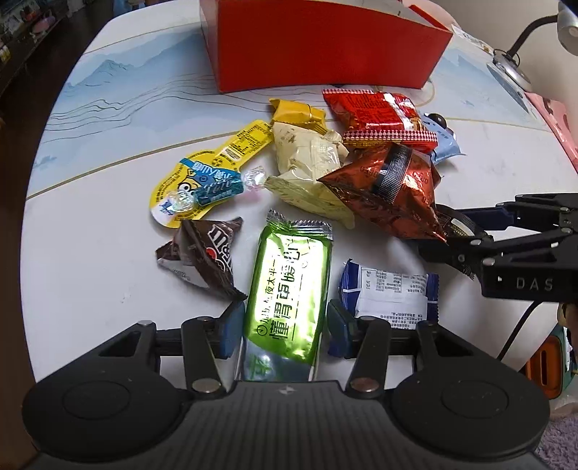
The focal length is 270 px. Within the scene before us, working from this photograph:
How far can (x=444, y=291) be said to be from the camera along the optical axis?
0.639 ft

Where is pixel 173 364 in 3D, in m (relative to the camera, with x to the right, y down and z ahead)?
(-0.071, 0.078, 0.148)

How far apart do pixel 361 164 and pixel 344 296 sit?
3.38 inches

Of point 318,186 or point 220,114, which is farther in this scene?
point 220,114

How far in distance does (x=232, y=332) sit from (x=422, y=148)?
0.725 feet

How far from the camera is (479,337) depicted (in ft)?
0.60

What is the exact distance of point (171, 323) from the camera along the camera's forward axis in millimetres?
160

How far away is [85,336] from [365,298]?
7.79 inches

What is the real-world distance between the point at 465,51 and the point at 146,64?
0.76m

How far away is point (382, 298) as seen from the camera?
6.64 inches

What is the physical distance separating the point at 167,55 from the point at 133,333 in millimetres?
348

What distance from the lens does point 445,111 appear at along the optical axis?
302mm

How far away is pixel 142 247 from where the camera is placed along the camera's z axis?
0.18 metres

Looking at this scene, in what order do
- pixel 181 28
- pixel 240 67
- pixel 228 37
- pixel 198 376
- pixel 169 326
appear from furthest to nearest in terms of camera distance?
1. pixel 181 28
2. pixel 240 67
3. pixel 228 37
4. pixel 169 326
5. pixel 198 376

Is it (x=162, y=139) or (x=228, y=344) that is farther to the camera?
(x=162, y=139)

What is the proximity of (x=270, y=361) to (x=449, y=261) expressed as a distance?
14.2cm

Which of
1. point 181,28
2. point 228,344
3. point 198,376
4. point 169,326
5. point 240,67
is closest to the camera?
point 198,376

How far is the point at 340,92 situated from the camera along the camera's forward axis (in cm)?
26.6

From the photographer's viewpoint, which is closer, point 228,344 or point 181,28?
point 228,344

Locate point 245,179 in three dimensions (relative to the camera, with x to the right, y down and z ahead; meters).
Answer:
(-0.030, -0.046, 0.199)

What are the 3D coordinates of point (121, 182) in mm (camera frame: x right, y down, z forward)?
(-138, -49, 193)

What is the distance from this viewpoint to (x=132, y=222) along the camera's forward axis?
0.597 ft

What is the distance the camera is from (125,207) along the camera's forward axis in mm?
185
